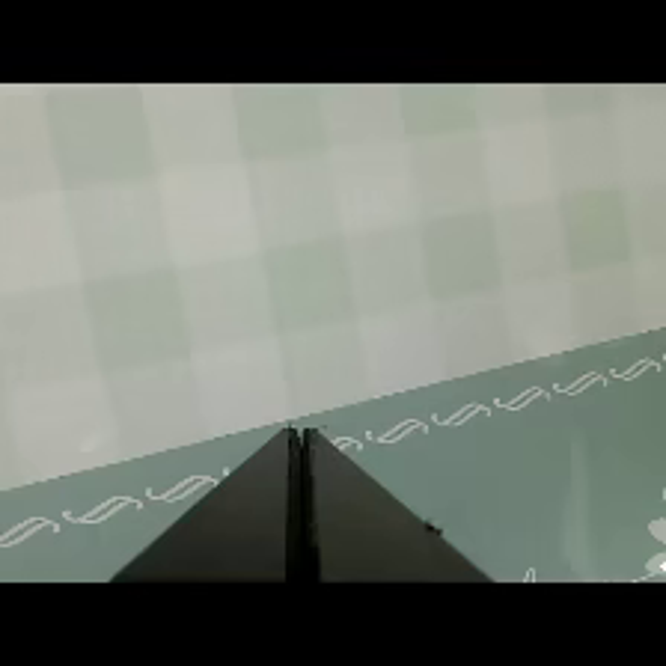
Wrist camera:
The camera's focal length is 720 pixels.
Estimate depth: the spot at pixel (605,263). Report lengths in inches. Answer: 14.5 inches
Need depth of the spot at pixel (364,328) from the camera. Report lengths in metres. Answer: 0.335 metres
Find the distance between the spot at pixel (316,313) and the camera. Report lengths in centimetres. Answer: 32.8 centimetres
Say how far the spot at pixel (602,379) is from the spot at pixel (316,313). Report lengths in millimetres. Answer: 159 millimetres
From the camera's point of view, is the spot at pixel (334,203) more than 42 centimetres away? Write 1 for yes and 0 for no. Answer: 0
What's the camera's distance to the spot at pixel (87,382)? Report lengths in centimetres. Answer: 30.2 centimetres
